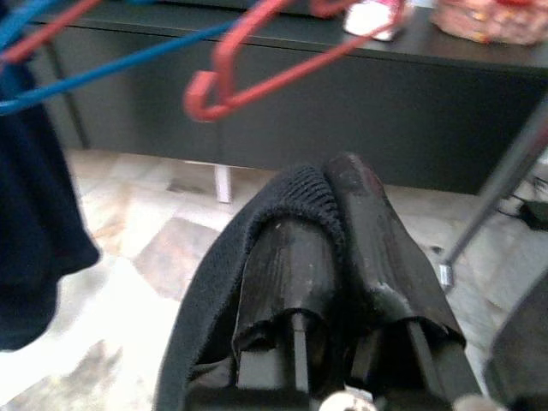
Q1. I need to know which of pixel [401, 229] and pixel [205, 156] is farther from the camera.
1. pixel [401, 229] 2. pixel [205, 156]
A1. 2

Q2. From where the camera stands, is pixel [145, 318] or pixel [300, 201] closer?
1. pixel [145, 318] 2. pixel [300, 201]
A2. 2

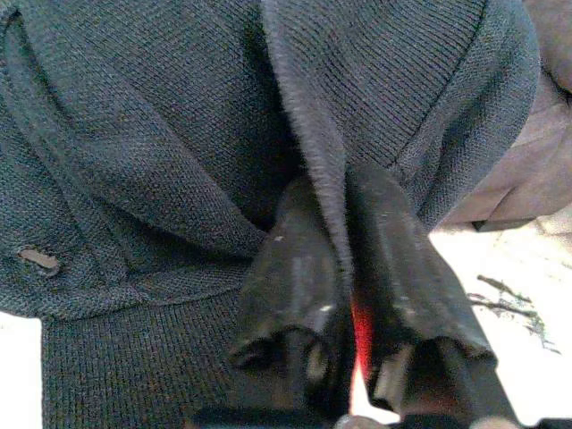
Q3. I need to know which of pixel [19, 30] and pixel [559, 257] is farther from the camera.
1. pixel [559, 257] 2. pixel [19, 30]
A3. 1

Q4. From where the camera stands, is pixel [211, 146] or pixel [534, 404] closer?
1. pixel [534, 404] 2. pixel [211, 146]
A4. 2

